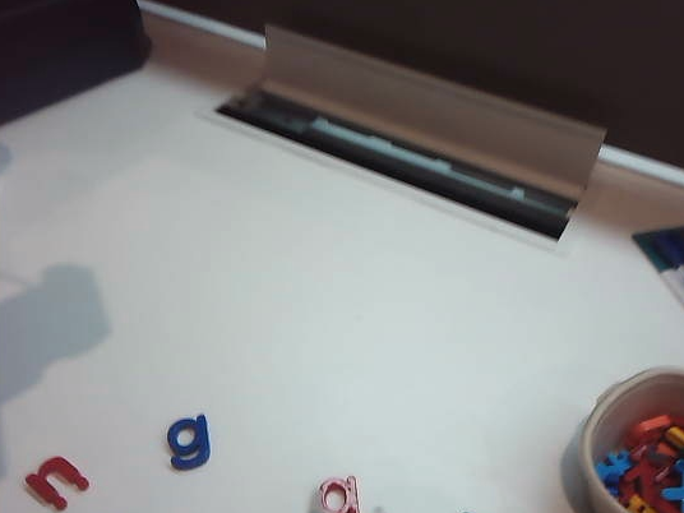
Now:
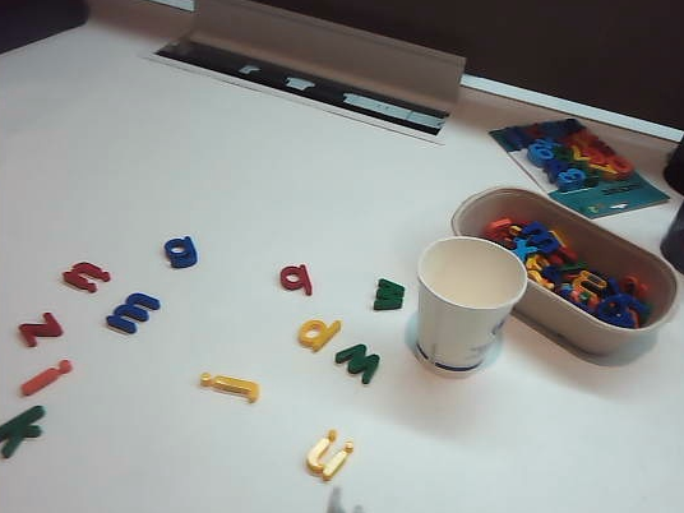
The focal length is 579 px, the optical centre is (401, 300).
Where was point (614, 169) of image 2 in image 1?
out of view
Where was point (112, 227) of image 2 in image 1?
[110, 390]
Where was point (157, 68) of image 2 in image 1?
[214, 132]
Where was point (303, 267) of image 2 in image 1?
[351, 482]
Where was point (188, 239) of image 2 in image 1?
[201, 419]
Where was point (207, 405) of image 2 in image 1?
out of view
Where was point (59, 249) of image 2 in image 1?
[34, 426]
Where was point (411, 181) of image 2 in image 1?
[520, 320]
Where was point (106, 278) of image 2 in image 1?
[83, 485]
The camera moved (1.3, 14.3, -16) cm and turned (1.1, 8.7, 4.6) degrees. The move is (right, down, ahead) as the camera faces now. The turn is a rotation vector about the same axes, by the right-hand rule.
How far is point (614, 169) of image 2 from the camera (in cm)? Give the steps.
Same point in image 1: out of view, so can't triangulate
Depth ≈ 64.9 cm
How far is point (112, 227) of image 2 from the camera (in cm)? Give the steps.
Same point in image 1: (110, 390)
Lens distortion: small
Without the rotation = (110, 390) rotated by (-1.1, -8.7, -4.6) degrees = (-2, 440)
Parallax in y = 440 − 227 = 213 px
Pixels from centre = 440 − 300 = 140 px
Depth = (focal length × move down − pixels from centre × move ahead) ÷ parallax = (579 × 14.3 − 140 × (-16)) ÷ 213 = (8279.7 − (-2240)) ÷ 213 = 10519.7 ÷ 213 = 49.4 cm
